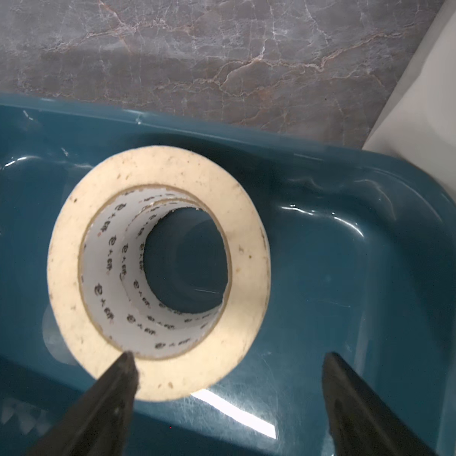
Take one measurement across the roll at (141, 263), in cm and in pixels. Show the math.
Actual size ≈ 11.8 cm
Edges: (56, 221), (261, 322)
Size in pixels = √((261 − 56)² + (322 − 221)²) = 229 px
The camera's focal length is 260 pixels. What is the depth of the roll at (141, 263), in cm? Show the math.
Depth = focal length × actual size / size in pixels = 260 × 11.8 / 229 = 13.4 cm
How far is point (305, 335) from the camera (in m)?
0.19
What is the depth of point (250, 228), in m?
0.12
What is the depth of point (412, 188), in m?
0.12
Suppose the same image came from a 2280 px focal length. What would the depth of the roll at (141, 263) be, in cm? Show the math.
Depth = focal length × actual size / size in pixels = 2280 × 11.8 / 229 = 117.5 cm
